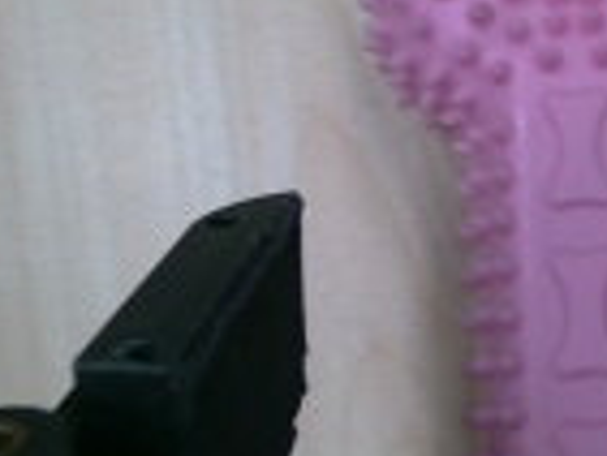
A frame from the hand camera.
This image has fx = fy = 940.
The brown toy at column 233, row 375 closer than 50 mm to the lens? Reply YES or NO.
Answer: Not visible
Say the depth of the point at column 19, row 402. [millimeters] Digits only.
Answer: 157
Length of the straight line joining the pink spiked bone toy at column 579, row 298 and the point at column 544, row 376? [millimeters] Digits only.
Answer: 10
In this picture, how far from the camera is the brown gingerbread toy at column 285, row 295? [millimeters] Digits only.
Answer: Can't see any brown gingerbread toy
